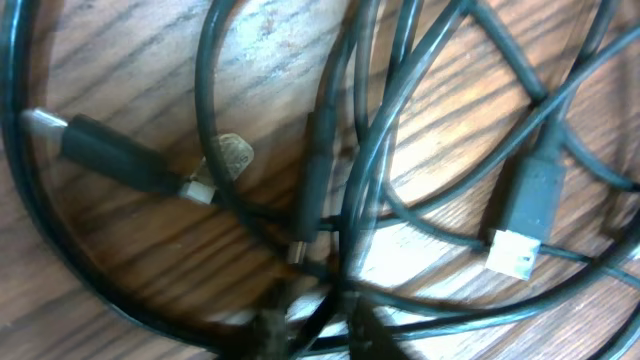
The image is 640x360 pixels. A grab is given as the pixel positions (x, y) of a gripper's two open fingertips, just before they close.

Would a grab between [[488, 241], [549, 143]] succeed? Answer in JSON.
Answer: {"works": false, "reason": "too_narrow"}

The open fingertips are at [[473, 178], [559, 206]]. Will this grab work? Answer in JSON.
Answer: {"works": true}

